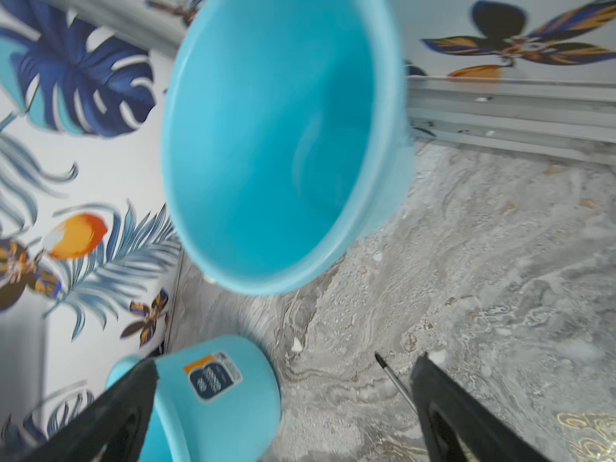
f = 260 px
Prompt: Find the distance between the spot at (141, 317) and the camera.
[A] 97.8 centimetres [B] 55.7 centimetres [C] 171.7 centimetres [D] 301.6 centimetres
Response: [B] 55.7 centimetres

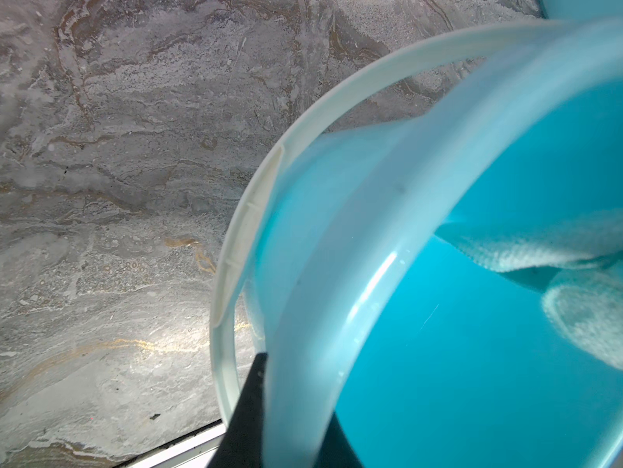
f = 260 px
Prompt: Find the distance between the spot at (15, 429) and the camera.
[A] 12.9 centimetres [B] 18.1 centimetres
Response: [B] 18.1 centimetres

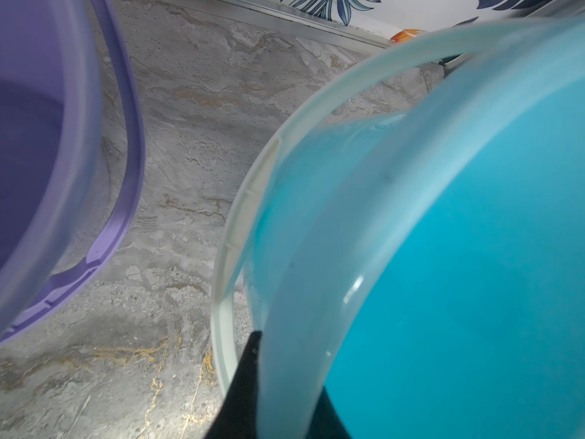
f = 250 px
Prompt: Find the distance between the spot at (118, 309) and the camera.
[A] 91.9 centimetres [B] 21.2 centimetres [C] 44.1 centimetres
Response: [B] 21.2 centimetres

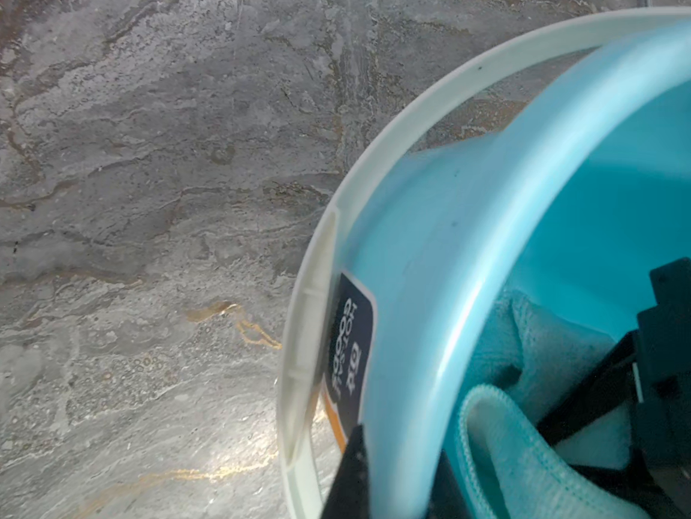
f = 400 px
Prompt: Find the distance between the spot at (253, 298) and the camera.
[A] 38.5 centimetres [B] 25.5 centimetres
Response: [B] 25.5 centimetres

